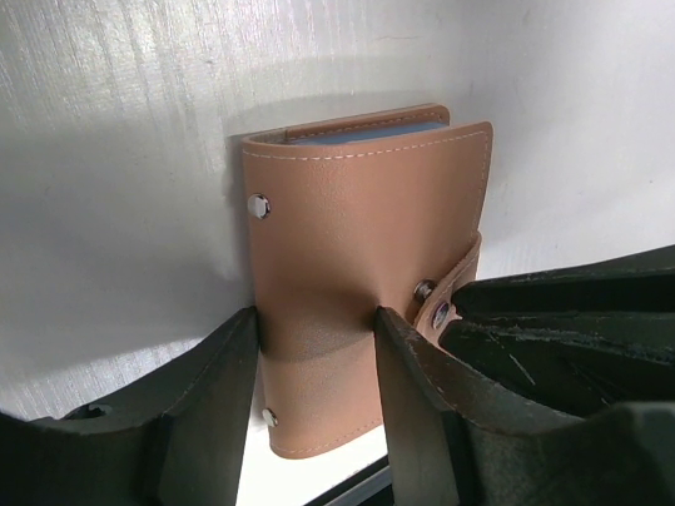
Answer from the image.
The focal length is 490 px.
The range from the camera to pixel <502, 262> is 21 cm.
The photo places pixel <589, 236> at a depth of 24 cm.
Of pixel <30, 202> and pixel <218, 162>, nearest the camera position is pixel <30, 202>.
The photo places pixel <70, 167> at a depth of 11 cm.
